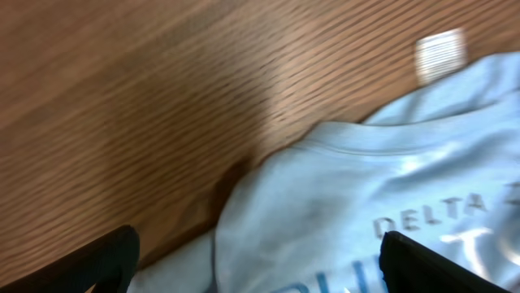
The distance separating the T-shirt at (412,172) from the fingertips is 125 millimetres.
